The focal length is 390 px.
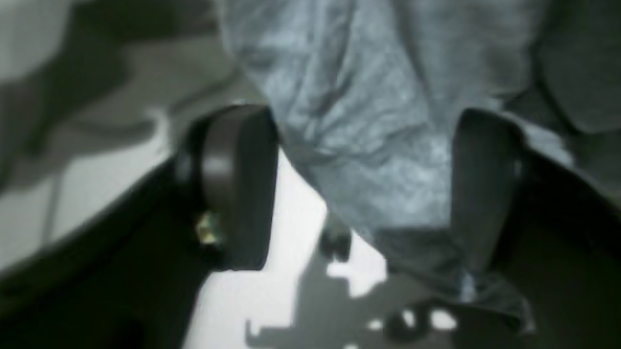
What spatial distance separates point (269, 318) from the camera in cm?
26.9

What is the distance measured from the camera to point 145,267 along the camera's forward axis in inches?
2.85

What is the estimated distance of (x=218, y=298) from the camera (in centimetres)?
27.7

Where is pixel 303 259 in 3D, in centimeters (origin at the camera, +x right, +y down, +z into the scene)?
(-0.3, 5.7, 27.1)

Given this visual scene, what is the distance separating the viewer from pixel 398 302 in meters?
0.256

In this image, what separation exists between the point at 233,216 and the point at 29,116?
0.999 feet

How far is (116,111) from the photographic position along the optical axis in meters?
0.308

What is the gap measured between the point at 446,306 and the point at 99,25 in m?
0.330

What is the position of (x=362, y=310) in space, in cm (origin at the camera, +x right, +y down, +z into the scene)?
(3.5, 8.8, 26.0)

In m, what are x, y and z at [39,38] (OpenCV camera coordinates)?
(-0.209, -0.107, 0.328)

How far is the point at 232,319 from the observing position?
27.3 cm

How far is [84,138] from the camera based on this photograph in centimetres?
30.9

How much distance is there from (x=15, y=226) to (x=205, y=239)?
286 millimetres

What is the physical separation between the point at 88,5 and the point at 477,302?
0.363m

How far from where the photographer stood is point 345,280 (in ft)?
0.866

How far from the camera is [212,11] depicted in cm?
30.6

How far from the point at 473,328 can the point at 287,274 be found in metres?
0.126

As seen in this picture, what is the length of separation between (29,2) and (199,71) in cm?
15.7
